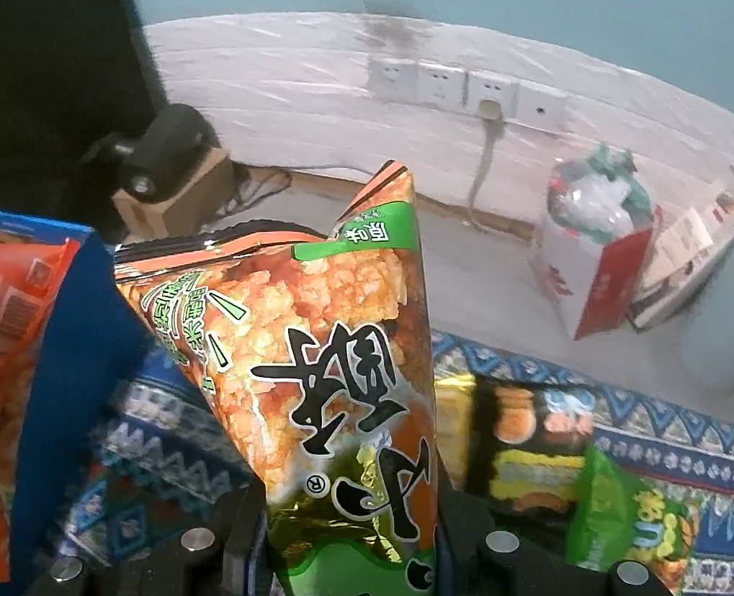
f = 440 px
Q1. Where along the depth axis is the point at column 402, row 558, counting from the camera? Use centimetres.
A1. 7.6 cm

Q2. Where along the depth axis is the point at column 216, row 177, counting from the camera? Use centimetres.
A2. 92.2 cm

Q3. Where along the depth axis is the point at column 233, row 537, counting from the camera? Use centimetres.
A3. 7.2 cm

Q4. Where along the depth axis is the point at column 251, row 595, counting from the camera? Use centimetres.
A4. 6.2 cm

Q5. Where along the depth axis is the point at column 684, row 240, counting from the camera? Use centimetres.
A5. 61.6 cm

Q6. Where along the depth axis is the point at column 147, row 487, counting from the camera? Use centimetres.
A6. 24.6 cm

